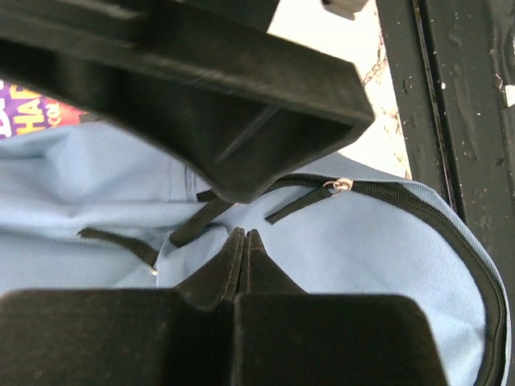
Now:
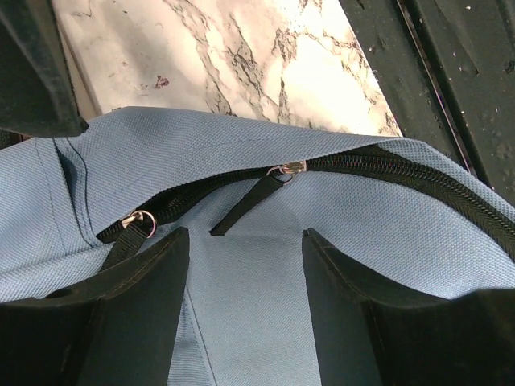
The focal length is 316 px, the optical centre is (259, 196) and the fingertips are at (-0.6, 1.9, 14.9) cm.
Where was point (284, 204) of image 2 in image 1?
[325, 211]
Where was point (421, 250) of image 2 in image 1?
[416, 264]
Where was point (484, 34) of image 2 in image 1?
[486, 134]
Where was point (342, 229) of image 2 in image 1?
[362, 238]
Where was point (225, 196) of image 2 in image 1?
[286, 195]
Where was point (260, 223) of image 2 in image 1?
[302, 221]
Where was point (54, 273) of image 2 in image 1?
[157, 212]
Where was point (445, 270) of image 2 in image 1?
[429, 283]
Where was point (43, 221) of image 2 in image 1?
[158, 175]
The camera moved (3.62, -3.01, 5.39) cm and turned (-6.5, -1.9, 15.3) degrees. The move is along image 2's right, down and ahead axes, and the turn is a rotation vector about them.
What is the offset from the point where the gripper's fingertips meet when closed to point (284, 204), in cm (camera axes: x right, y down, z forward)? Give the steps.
Match in image 1: (325, 211)
Lens distortion: small
With the camera's turn undone = (325, 211) rotated by (6.5, 1.9, -15.3) degrees = (333, 156)
Disparity in x = 333 - 284 = 49 px
Pixels from centre = 333 - 259 = 74 px
Depth = (focal length * move right - pixels from centre * move ahead) / disparity = (316 * 3.62 - 74 * 5.39) / 49 = (1143.92 - 398.86) / 49 = 745.06 / 49 = 15.2 cm
Right of the camera = (x - centre x) * depth / focal length = (284 - 259) * 15.2 / 316 = 1.2 cm
Down from the camera = (y - centre y) * depth / focal length = (204 - 196) * 15.2 / 316 = 0.4 cm
From the fingertips = (right, down, depth) - fingertips = (1.2, 0.4, 15.2) - (-0.6, 1.9, 14.9) = (1.8, -1.5, 0.3) cm
Would the fingertips close on that exact spot? maybe
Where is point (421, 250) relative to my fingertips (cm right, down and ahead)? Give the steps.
Match in image 1: (416, 264)
Lens distortion: small
With the camera's turn undone = (416, 264) rotated by (6.5, 1.9, -15.3) degrees = (435, 183)
Disparity in y = 183 - 250 = -67 px
Pixels from centre = 183 - 196 = -13 px
Depth = (focal length * move down - pixels from centre * move ahead) / disparity = (316 * (-3.01) - (-13) * 5.39) / (-67) = (-951.16 - (-70.07)) / (-67) = -881.09 / (-67) = 13.2 cm
Right of the camera = (x - centre x) * depth / focal length = (421 - 259) * 13.2 / 316 = 6.8 cm
Down from the camera = (y - centre y) * depth / focal length = (250 - 196) * 13.2 / 316 = 2.3 cm
From the fingertips = (right, down, depth) - fingertips = (6.8, 2.3, 13.2) - (-0.6, 1.9, 14.9) = (7.4, 0.4, -1.7) cm
Would the fingertips close on that exact spot? no
